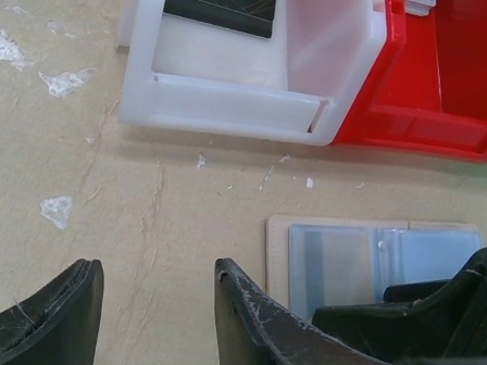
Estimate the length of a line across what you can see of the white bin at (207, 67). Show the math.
True span ≈ 13.7 cm
Opposite edges: (119, 35), (385, 35)
Span in the image = 385 - 119 = 266 px
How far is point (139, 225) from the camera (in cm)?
25.4
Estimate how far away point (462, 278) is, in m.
0.17
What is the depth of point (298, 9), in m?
0.29
